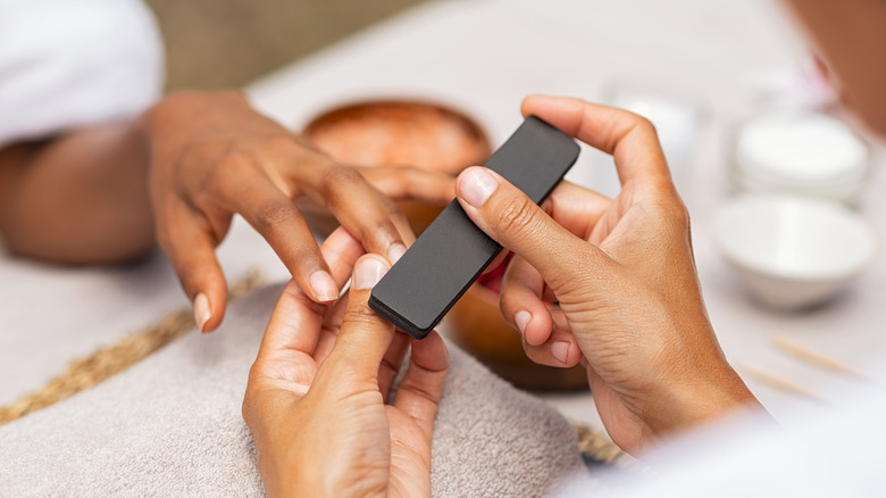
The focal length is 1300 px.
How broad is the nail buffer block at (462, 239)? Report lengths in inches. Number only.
1.0

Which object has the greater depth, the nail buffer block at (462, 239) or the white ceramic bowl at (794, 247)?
white ceramic bowl

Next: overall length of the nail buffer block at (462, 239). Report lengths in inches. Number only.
3.8

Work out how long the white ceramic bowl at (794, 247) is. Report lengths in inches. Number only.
3.3

